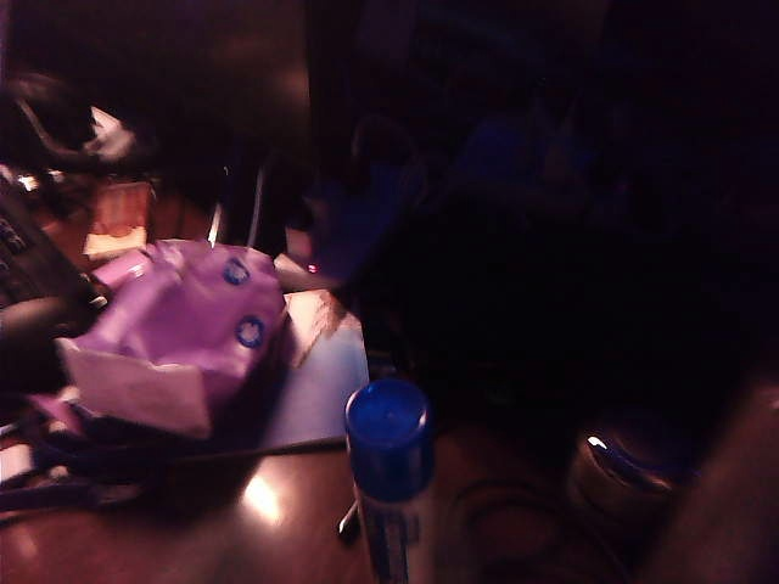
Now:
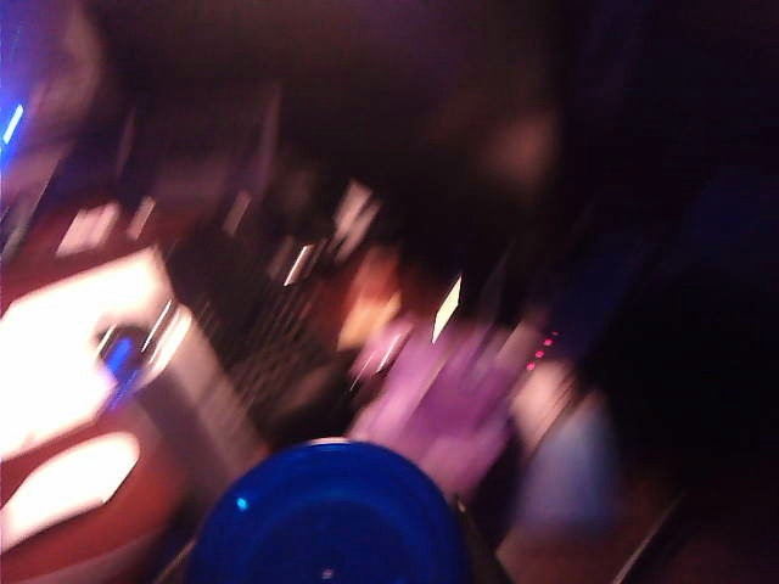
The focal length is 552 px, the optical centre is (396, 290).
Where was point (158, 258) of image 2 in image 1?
out of view
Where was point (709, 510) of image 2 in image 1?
[451, 408]
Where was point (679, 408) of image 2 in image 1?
[430, 322]
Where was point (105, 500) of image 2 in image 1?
out of view
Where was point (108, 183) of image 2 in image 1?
out of view
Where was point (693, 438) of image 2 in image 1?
[440, 347]
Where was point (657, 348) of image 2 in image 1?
[414, 273]
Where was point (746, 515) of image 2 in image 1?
[484, 408]
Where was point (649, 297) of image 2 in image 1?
[409, 229]
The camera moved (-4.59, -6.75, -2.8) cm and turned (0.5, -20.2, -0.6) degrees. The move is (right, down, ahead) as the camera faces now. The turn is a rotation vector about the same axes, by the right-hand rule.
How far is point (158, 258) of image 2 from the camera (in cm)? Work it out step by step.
Same point in image 1: out of view, so can't triangulate
Depth ≈ 82.6 cm
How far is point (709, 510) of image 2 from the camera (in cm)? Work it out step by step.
Same point in image 1: (451, 408)
Lens distortion: small
With the camera's turn undone = (451, 408) rotated by (-0.5, 20.2, 0.6) degrees = (663, 428)
Shift in y = 428 − 510 = -82 px
Pixels from centre = 428 − 290 = 138 px
Depth = (focal length × move down − pixels from centre × move ahead) ÷ shift = (552 × (-6.75) − 138 × (-2.8)) ÷ (-82) = (-3726 − (-386.4)) ÷ (-82) = -3339.6 ÷ (-82) = 40.7 cm
